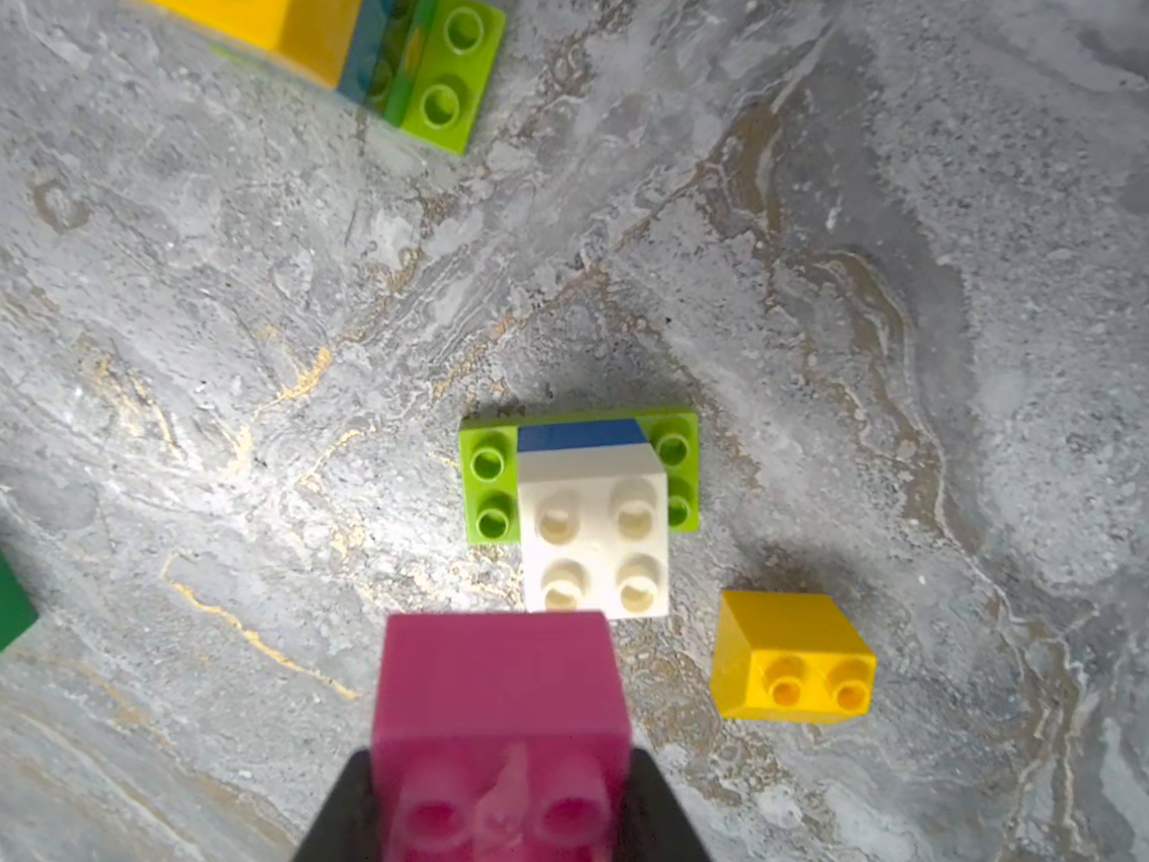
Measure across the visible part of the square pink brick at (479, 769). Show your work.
True span ≈ 3.1 cm
Endpoints: (373, 770), (627, 768)
Span in pixels = √((627 - 373)² + (770 - 768)²) = 254 px
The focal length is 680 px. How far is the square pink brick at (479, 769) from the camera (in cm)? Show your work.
Distance from the camera = focal length × true span / span in pixels = 680 × 3.1 / 254 = 8.3 cm
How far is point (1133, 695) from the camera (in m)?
0.206
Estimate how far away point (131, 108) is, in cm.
17.3
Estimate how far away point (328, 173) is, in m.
0.175
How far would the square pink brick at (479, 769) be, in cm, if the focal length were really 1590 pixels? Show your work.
Distance from the camera = focal length × true span / span in pixels = 1590 × 3.1 / 254 = 19.4 cm
